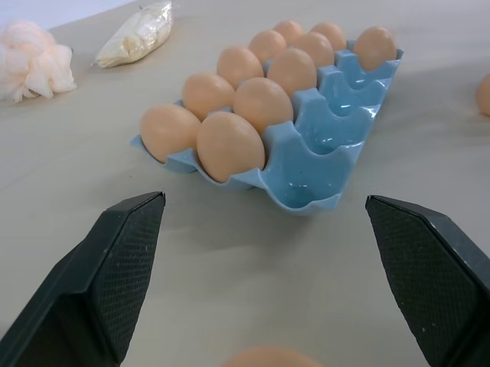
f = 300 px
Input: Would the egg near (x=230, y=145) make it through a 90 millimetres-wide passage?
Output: yes
